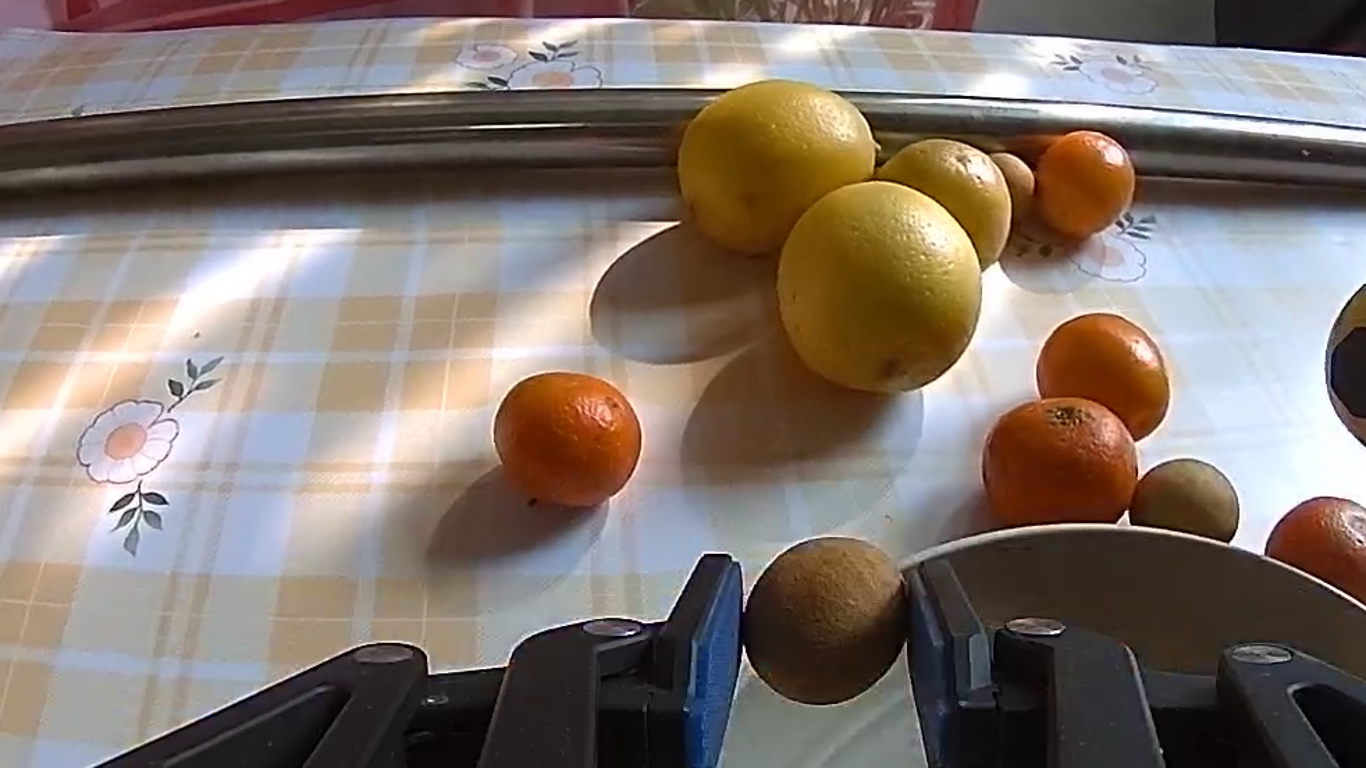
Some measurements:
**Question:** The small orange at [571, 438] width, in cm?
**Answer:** It's about 3.4 cm across.

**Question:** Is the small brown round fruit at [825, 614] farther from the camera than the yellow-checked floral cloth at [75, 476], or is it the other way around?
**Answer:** Farther: the yellow-checked floral cloth

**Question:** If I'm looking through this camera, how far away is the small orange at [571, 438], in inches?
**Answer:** Somewhere near 8.9 in.

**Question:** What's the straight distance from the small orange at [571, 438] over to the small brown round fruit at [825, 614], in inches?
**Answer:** Best guess: 4.5 in.

